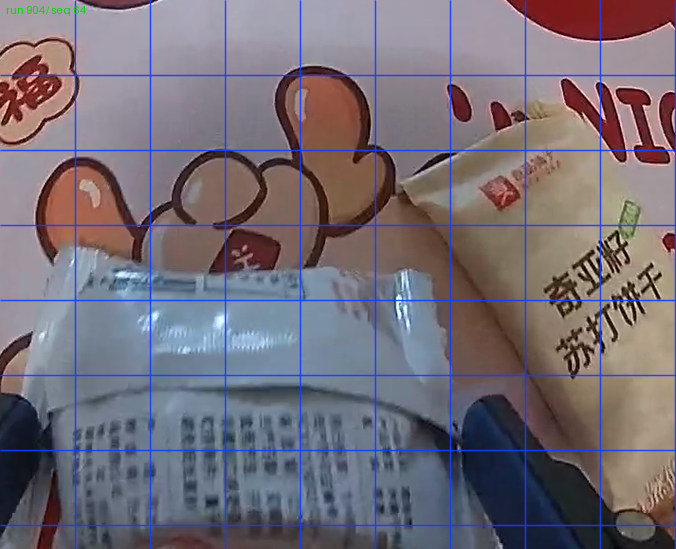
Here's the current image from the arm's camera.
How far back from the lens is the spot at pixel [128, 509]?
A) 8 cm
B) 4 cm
A
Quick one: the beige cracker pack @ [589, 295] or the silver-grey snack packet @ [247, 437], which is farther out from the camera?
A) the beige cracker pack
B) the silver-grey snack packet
A
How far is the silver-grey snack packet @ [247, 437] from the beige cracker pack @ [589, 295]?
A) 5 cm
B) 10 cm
B
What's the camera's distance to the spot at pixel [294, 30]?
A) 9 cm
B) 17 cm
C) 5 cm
B
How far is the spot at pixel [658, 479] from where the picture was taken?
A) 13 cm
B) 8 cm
A
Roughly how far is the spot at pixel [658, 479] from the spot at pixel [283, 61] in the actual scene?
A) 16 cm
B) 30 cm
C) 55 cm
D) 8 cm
A
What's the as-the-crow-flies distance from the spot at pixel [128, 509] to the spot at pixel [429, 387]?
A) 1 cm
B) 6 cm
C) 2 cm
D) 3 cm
B
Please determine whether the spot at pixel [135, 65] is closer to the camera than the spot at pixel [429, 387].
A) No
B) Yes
A
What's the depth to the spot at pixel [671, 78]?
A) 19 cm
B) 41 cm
A
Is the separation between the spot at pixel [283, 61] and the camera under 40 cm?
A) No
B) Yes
B
